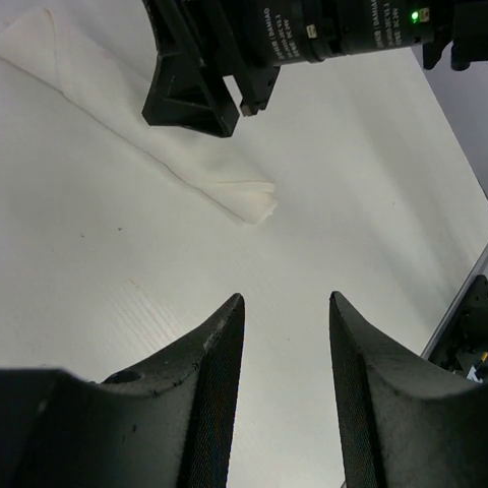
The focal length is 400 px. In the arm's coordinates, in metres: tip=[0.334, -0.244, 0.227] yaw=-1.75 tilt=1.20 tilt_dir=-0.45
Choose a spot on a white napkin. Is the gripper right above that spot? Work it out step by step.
White napkin: at (39, 43)
Spot straight below the gripper: (134, 321)
Error right in the picture ≈ -0.094 m
Error up in the picture ≈ 0.199 m
Picture right, in the arm's axes = (cos(yaw), sin(yaw)) = (cos(-1.75), sin(-1.75)) = (-0.178, -0.984)
Picture up, in the arm's axes = (-sin(yaw), cos(yaw)) = (0.984, -0.178)
Move = error right × picture right + error up × picture up = -0.094 × (-0.178, -0.984) + 0.199 × (0.984, -0.178) = (0.213, 0.057) m
New position = tip + move = (0.334, -0.244) + (0.213, 0.057) = (0.547, -0.187) m
Distance to move = √(0.213² + 0.057²) = 0.220 m
Lined up (within 0.02 m)? 0.220 ≥ 0.02, so no
